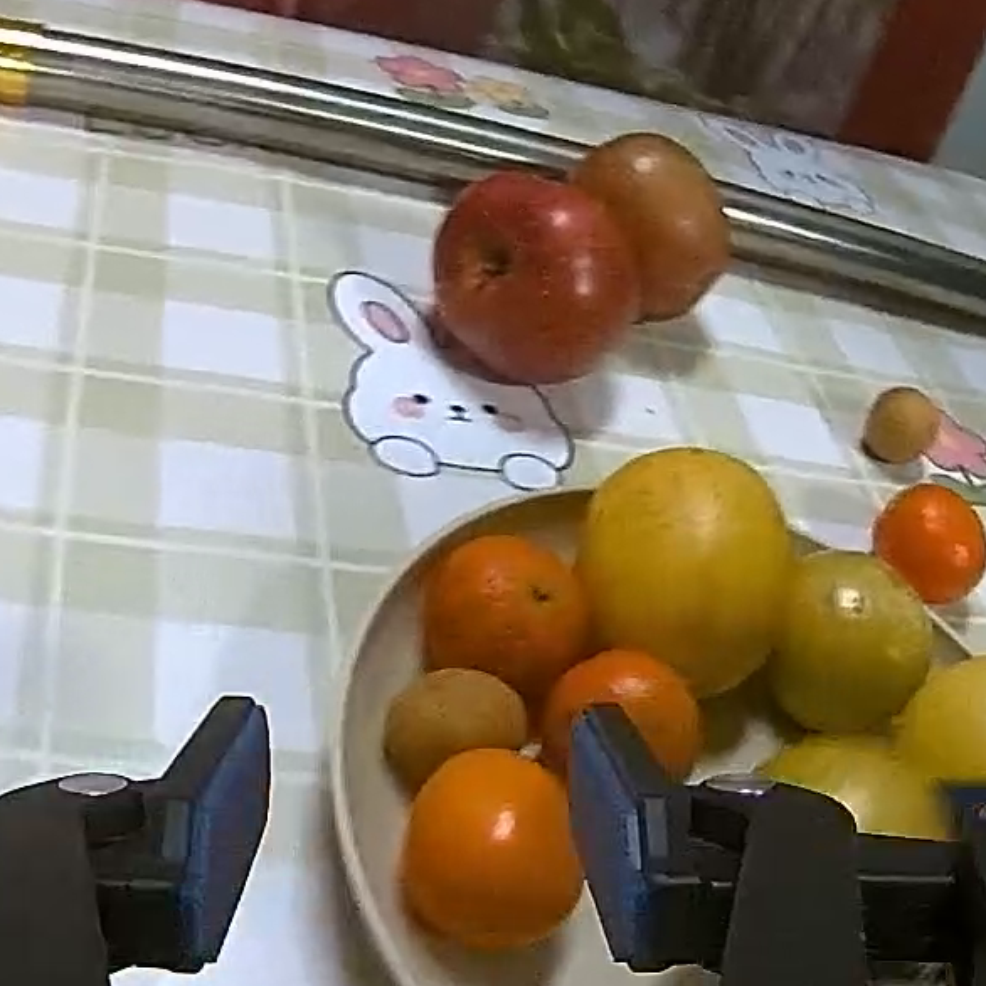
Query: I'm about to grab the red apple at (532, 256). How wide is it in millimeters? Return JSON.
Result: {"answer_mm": 65}
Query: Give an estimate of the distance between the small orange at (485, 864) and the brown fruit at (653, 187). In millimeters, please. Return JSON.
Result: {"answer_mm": 254}
